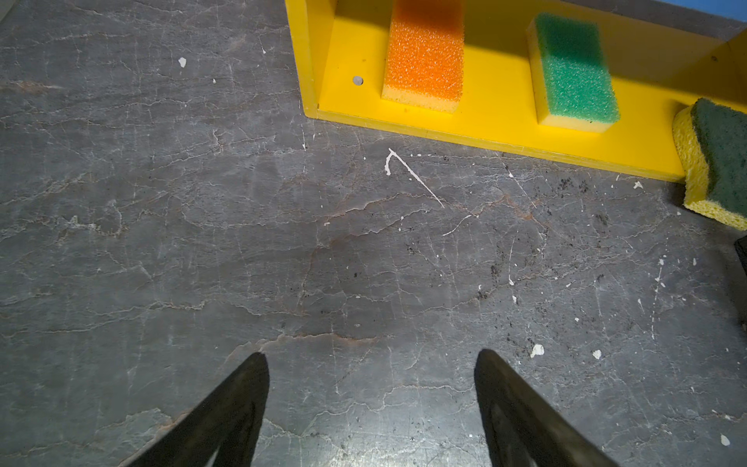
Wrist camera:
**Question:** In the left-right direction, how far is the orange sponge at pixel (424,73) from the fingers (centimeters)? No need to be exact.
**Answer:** 5cm right or so.

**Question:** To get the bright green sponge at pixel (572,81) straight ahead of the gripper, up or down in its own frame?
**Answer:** The gripper should go up.

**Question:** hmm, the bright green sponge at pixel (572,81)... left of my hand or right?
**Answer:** Going by the photo, right.

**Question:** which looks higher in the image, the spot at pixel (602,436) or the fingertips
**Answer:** The fingertips are higher in the image.

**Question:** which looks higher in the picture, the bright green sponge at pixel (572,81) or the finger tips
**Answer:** In the picture, the bright green sponge at pixel (572,81) appears higher than the finger tips.

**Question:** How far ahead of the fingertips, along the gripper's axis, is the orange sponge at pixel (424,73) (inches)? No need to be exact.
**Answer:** Around 8in forward.

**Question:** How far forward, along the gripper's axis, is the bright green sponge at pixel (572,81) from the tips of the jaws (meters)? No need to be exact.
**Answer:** The bright green sponge at pixel (572,81): 0.21m.

